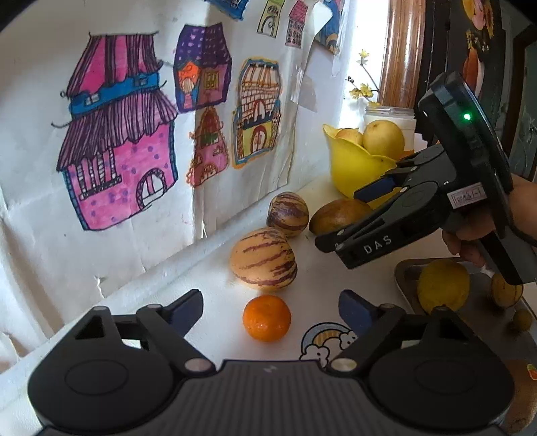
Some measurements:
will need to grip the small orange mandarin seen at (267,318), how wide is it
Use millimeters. 34 mm
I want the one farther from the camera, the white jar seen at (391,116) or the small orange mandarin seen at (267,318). the white jar
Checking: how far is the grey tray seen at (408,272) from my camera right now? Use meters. 0.234 m
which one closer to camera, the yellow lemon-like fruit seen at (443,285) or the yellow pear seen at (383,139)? the yellow lemon-like fruit
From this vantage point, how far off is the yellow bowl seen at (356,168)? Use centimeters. 32.3 cm
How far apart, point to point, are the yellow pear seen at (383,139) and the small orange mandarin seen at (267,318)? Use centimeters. 24.5 cm
